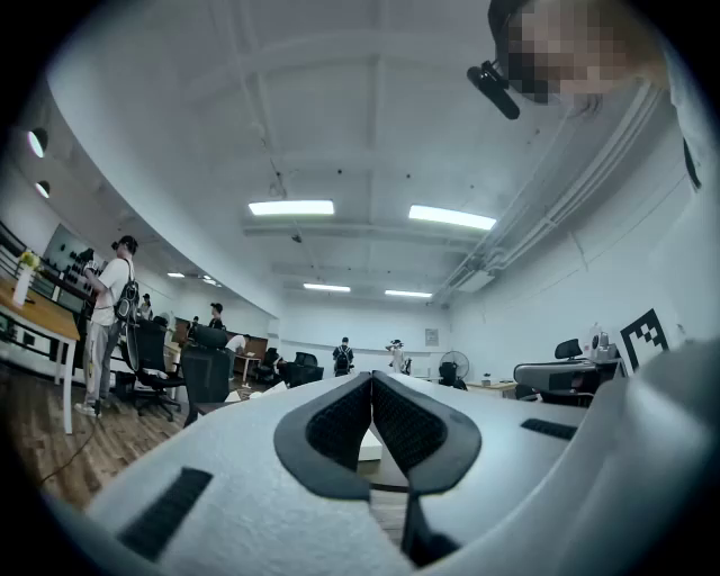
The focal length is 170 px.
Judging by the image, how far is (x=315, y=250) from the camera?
13.157 feet

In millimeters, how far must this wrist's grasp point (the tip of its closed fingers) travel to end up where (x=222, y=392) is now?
1589

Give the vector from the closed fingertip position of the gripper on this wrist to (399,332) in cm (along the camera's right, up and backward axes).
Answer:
(106.8, -134.1, -517.3)

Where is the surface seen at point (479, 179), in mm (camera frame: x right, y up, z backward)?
(1795, 1736, -2123)

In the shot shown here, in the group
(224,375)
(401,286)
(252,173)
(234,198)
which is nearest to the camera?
(224,375)

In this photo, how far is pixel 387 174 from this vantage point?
2.329 metres

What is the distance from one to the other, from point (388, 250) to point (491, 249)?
2.176 m

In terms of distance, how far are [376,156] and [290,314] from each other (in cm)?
510.2

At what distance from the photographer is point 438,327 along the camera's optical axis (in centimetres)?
529.4

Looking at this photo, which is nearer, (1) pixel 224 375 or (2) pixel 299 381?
(1) pixel 224 375

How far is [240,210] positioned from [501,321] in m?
6.110

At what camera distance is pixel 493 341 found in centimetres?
327.6

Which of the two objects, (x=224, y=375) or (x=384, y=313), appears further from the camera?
(x=384, y=313)

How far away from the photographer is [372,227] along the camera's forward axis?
3.099 m

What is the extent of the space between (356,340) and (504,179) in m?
5.304

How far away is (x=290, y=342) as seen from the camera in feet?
16.853

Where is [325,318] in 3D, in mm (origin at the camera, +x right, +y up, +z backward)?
(-1319, -983, -5412)

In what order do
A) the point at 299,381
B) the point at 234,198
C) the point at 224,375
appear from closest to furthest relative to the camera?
the point at 224,375 → the point at 299,381 → the point at 234,198

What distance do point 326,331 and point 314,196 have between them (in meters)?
3.955

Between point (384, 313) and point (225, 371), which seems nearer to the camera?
point (225, 371)

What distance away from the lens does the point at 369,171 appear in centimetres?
229.9

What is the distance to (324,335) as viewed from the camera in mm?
5226

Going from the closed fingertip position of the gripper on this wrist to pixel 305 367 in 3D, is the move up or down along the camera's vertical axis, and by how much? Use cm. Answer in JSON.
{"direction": "down", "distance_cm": 91.3}

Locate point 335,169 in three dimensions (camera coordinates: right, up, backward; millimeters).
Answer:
(-467, 1843, -2283)

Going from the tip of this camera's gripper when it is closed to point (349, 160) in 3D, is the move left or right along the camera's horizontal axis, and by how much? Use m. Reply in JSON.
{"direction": "left", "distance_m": 0.256}

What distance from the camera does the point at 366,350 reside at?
515.6 cm

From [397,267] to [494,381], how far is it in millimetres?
3305
